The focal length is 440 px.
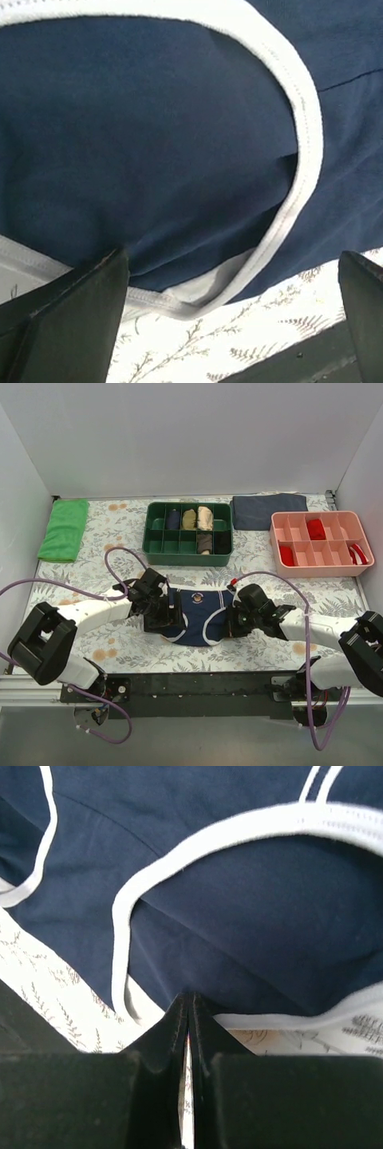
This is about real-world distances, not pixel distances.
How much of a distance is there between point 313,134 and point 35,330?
0.330ft

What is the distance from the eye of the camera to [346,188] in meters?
0.17

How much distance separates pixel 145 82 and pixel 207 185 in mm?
42

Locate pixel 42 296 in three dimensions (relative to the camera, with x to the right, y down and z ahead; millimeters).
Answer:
(-33, 24, 101)

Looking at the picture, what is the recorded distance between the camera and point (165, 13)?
0.11 metres

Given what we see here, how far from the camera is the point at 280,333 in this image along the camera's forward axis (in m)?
0.24

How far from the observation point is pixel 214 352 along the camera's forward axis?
0.718 ft

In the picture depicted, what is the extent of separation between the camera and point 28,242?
0.13 metres

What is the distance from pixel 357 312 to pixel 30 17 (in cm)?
11.1

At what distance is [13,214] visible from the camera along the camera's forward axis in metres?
0.12

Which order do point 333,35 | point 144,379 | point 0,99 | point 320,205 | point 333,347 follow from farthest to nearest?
point 333,347 → point 144,379 → point 320,205 → point 333,35 → point 0,99

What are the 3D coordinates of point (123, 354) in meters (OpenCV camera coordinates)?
(-0.029, 0.070, 0.188)

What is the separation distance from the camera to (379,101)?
14.9cm

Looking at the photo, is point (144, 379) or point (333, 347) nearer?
point (144, 379)

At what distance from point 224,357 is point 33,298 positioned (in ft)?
0.50

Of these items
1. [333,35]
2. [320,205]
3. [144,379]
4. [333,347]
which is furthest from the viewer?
[333,347]

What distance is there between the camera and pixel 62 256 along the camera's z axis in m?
0.14

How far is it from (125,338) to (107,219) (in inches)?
2.75

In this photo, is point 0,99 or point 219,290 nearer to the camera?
point 0,99

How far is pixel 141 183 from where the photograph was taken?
0.13m

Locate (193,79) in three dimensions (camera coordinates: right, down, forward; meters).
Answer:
(0.001, -0.029, 0.118)

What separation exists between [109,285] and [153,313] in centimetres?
4.9

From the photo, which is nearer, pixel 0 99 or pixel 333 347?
pixel 0 99
